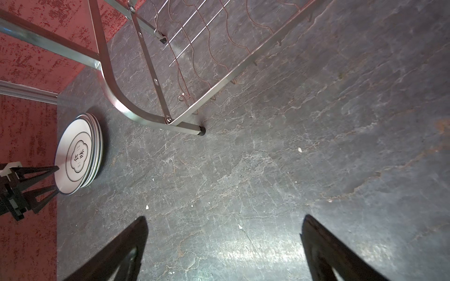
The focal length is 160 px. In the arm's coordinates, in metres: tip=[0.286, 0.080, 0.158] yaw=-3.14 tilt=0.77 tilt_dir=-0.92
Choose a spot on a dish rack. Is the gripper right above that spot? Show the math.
Dish rack: pixel (46, 40)
Going straight down, the gripper lands at: (275, 189)
Error right in the picture ≈ -0.157 m
Error up in the picture ≈ 0.136 m
Picture right, in the arm's axes = (cos(yaw), sin(yaw)) = (cos(-3.14), sin(-3.14)) = (-1.000, -0.002)
Picture up, in the arm's axes = (-sin(yaw), cos(yaw)) = (0.002, -1.000)
Move = error right × picture right + error up × picture up = -0.157 × (-1.000, -0.002) + 0.136 × (0.002, -1.000) = (0.157, -0.136) m
Target = tip + move = (0.286, 0.080) + (0.157, -0.136) = (0.443, -0.056) m
Distance to move = √(0.157² + (-0.136)²) = 0.208 m
Lined up (within 0.02 m)? 0.208 ≥ 0.02, so no
